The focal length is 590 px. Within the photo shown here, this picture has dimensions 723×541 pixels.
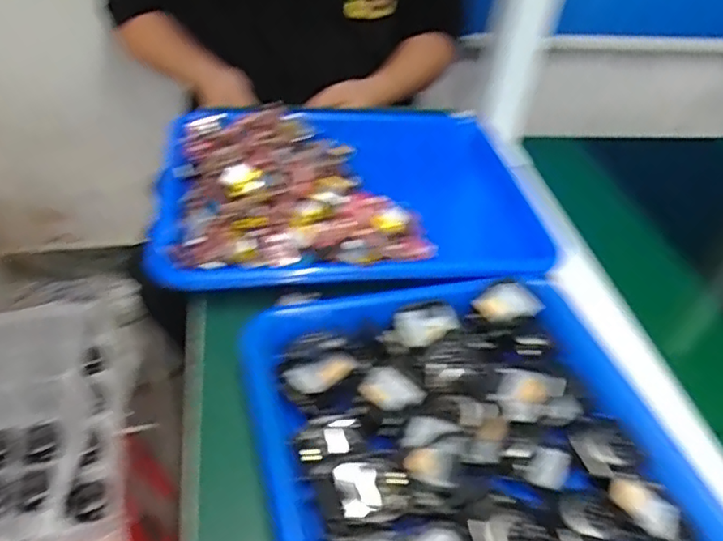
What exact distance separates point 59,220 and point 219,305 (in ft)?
3.312

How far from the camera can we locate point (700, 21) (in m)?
1.105

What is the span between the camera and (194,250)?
1.523ft

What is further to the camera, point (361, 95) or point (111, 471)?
point (361, 95)

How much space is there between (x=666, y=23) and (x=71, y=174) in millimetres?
1227

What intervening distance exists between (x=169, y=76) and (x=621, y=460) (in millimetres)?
976

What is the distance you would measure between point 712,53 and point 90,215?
1.328m

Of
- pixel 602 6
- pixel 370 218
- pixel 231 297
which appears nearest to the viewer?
pixel 231 297

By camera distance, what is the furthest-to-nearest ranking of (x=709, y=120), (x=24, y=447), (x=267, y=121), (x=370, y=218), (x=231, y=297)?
(x=709, y=120)
(x=24, y=447)
(x=267, y=121)
(x=370, y=218)
(x=231, y=297)

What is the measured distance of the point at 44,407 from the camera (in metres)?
0.686

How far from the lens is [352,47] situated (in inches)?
38.91

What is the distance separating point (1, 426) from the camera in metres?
0.662

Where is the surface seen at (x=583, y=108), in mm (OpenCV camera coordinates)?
(487, -355, 1308)

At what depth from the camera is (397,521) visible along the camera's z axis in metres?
0.323

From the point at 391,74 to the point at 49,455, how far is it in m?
0.659

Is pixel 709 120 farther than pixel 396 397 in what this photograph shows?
Yes

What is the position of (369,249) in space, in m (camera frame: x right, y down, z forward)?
(0.006, -0.017, 0.478)

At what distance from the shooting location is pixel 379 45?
1013 mm

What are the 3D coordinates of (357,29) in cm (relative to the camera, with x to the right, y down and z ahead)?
(-0.7, -38.8, 95.7)

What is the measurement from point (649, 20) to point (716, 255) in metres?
0.501

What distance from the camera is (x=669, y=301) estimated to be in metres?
0.900

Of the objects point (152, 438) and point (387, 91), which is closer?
point (152, 438)

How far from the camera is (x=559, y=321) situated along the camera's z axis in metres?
0.435
